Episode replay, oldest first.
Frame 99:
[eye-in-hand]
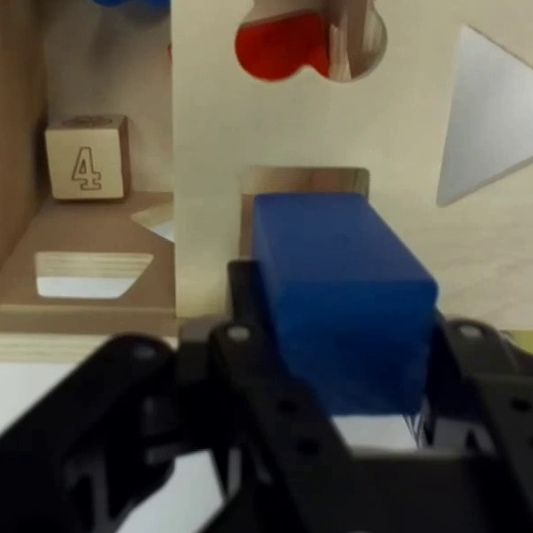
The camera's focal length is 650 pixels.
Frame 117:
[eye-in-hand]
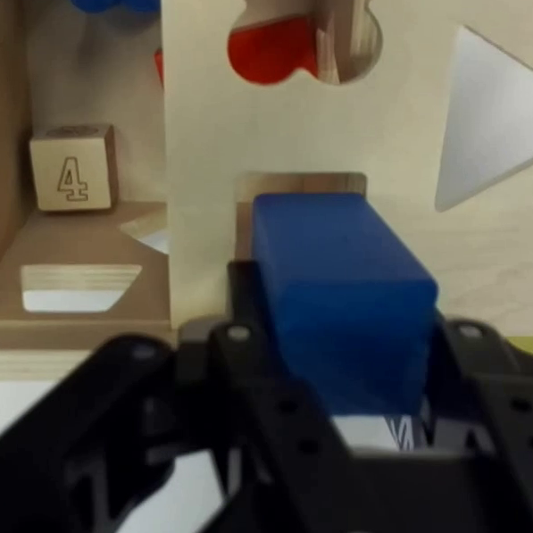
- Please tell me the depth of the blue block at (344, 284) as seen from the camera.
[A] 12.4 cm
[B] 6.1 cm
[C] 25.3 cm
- A
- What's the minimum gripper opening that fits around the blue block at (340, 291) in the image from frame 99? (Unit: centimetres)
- 3.2 cm
